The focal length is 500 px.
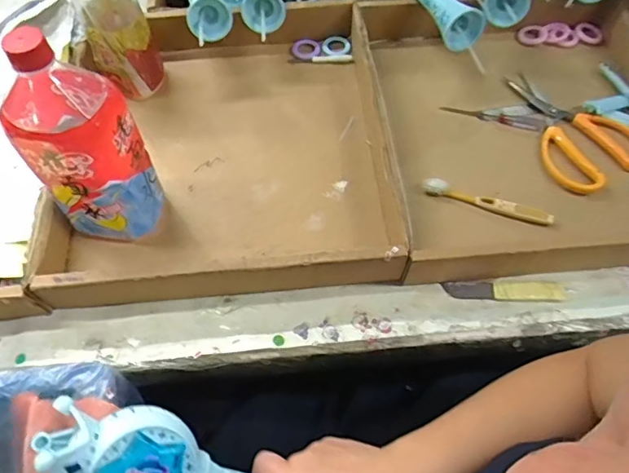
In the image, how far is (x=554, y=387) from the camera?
0.399 m

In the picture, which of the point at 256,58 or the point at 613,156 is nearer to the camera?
the point at 613,156

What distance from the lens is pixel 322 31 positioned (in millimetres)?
676

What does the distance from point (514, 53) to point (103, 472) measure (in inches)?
26.46

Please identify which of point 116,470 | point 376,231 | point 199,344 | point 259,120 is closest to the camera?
point 116,470

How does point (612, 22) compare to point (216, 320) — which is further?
point (612, 22)

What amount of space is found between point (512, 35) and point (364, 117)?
27.1 centimetres

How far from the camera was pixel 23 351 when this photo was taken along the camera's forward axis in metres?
0.474

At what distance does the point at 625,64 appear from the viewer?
63.8cm

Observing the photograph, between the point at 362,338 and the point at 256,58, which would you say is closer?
the point at 362,338

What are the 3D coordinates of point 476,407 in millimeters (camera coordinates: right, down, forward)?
(130, 137, 405)

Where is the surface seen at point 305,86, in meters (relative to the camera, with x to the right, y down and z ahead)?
(-0.011, -0.192, 0.643)

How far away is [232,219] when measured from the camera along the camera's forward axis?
54.1 centimetres

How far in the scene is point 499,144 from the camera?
602 mm

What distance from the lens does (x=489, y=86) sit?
0.637 metres

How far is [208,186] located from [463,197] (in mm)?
281

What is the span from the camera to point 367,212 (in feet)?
1.792

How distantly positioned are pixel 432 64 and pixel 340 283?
34.3cm

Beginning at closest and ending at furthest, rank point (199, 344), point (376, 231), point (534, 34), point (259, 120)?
point (199, 344) → point (376, 231) → point (259, 120) → point (534, 34)

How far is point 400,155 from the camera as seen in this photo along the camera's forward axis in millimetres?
554

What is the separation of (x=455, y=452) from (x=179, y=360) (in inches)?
9.96

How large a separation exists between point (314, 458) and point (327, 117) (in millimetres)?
387

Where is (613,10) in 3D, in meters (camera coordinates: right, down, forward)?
(0.400, -0.303, 0.676)
